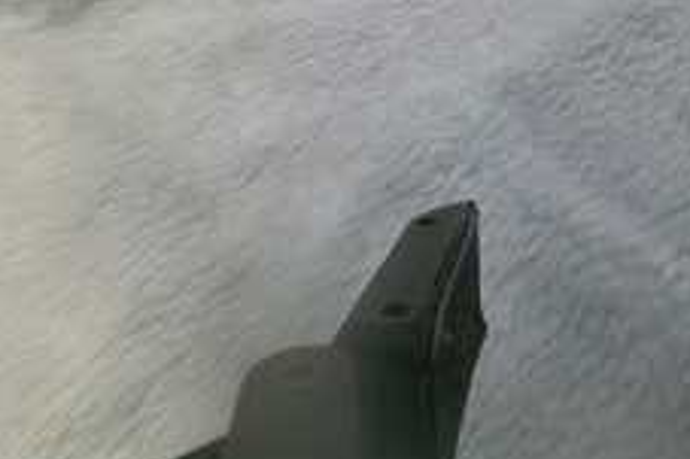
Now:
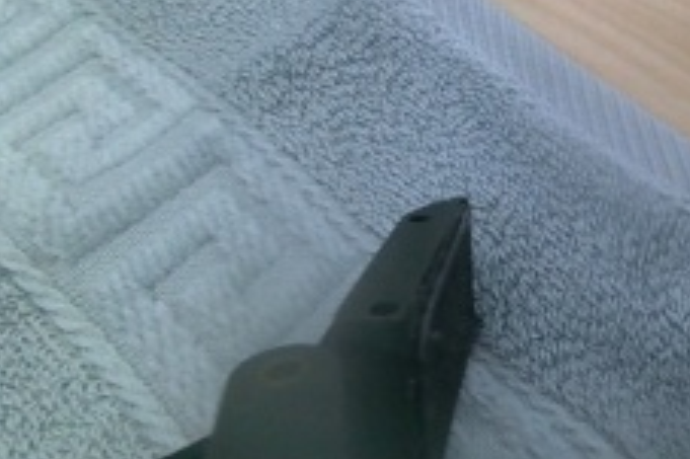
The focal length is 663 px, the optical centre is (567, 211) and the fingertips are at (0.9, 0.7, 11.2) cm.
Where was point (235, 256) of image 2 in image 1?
[553, 26]
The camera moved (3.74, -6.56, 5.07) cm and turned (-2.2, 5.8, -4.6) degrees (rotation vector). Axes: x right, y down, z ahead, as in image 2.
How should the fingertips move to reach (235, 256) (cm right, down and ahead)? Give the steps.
In image 1: (553, 26)
Lens distortion: small
Without the rotation = (553, 26) rotated by (2.2, -5.8, 4.6) degrees = (501, -6)
Parallax in x = 501 - 235 = 266 px
Pixels from centre = 501 - 567 = -66 px
Depth = (focal length × move right - pixels from centre × move ahead) / parallax = (663 × 3.74 - (-66) × 5.07) / 266 = (2479.62 - (-334.62)) / 266 = 2814.24 / 266 = 10.6 cm
Right of the camera = (x - centre x) × depth / focal length = (235 - 567) × 10.6 / 663 = -5.3 cm
Down from the camera = (y - centre y) × depth / focal length = (256 - 211) × 10.6 / 663 = 0.7 cm
From the fingertips = (right, down, depth) - fingertips = (-5.3, 0.7, 10.6) - (0.9, 0.7, 11.2) = (-6.2, 0.0, -0.6) cm
Would closing now pinch that exact spot? no
